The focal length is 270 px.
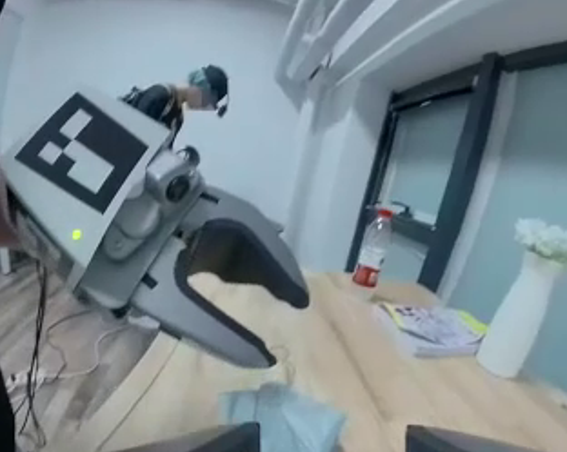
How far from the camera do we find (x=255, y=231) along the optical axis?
0.670 feet

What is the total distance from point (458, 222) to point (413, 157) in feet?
2.084

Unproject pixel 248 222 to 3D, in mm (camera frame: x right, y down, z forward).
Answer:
(-26, -3, 205)

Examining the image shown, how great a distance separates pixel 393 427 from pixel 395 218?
4.482 feet

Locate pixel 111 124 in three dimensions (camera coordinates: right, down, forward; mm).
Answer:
(-97, -60, 147)

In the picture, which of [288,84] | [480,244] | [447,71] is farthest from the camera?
[288,84]

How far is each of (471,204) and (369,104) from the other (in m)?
1.061

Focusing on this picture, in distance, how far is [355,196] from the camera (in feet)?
6.063

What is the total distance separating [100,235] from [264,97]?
2566 mm

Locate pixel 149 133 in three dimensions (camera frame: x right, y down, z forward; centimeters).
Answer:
(-8.1, -5.8, 16.4)

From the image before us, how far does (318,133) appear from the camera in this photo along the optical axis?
2328 millimetres

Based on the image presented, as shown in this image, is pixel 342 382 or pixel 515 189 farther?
pixel 515 189

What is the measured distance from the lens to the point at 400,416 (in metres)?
0.242

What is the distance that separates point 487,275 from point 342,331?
0.786 m

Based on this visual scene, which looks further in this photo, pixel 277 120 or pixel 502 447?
pixel 277 120

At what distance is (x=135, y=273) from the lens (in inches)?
5.81

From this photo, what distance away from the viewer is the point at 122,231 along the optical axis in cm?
14.7

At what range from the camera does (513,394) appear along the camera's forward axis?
277 millimetres

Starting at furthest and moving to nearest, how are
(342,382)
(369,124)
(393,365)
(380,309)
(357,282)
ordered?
(369,124), (357,282), (380,309), (393,365), (342,382)

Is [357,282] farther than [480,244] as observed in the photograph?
No

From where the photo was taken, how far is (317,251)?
1.939 metres

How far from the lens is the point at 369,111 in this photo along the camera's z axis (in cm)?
175.0

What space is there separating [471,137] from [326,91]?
5.141 ft
